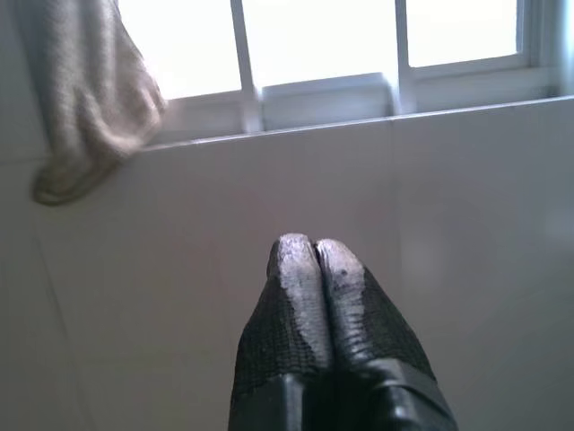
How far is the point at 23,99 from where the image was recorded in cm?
34.3

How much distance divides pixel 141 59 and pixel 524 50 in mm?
437

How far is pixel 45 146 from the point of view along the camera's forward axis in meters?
0.353

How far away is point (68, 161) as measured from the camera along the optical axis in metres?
0.319

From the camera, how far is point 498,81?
1.395 ft

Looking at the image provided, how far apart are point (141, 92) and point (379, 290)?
37.7 centimetres

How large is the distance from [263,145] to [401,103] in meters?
0.163

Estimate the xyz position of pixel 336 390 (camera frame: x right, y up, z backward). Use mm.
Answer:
(8, -28, -59)

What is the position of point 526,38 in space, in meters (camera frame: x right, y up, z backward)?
(0.277, 0.207, -0.424)

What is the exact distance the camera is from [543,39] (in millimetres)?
420

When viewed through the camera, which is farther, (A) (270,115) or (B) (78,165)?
(A) (270,115)

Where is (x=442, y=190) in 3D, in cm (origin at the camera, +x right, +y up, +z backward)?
(15.5, 2.5, -36.8)

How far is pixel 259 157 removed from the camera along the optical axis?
35.9 cm

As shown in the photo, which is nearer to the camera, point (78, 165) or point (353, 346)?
point (353, 346)

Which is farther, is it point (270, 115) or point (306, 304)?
point (270, 115)

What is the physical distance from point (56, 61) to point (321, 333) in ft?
1.239

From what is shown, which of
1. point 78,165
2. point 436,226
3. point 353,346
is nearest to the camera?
point 353,346

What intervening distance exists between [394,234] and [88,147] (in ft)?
0.995

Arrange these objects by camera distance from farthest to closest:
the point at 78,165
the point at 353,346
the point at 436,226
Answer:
the point at 436,226 > the point at 78,165 > the point at 353,346

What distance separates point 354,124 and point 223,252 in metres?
0.185

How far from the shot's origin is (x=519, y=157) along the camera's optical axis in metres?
0.362

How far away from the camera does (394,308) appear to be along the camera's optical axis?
70 millimetres

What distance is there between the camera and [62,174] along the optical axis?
319mm
